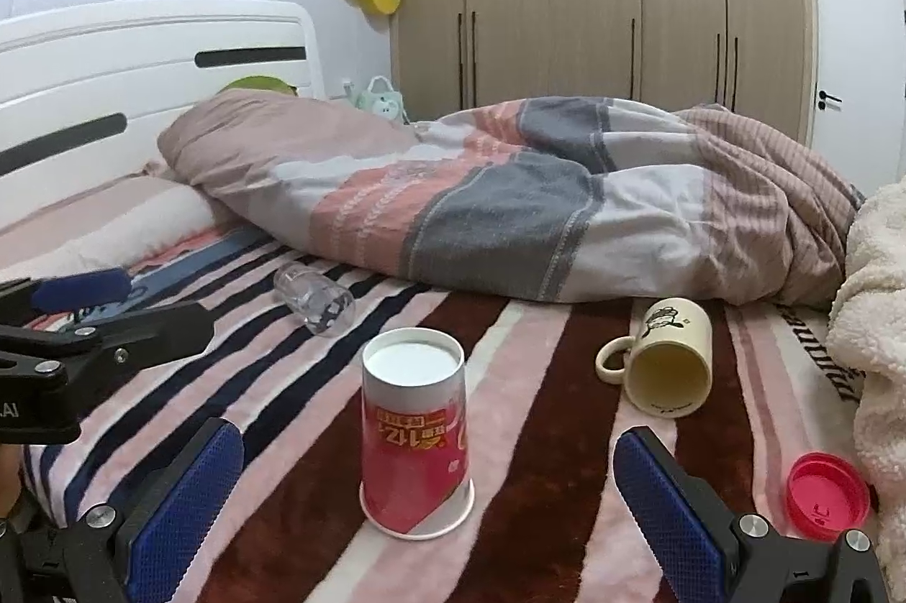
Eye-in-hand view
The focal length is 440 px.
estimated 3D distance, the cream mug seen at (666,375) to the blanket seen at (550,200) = 10.7 inches.
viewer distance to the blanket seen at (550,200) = 20.9 inches.
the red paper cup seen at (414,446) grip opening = 2.3 inches.
